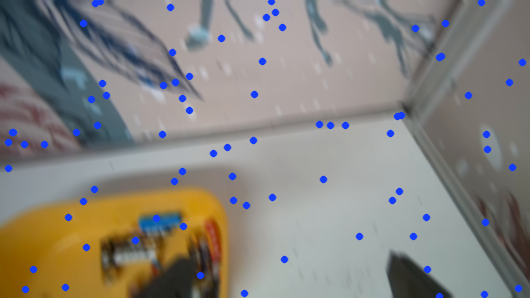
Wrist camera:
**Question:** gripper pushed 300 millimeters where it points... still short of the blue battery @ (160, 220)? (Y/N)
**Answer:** N

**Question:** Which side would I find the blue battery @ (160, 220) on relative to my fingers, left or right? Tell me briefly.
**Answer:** Left.

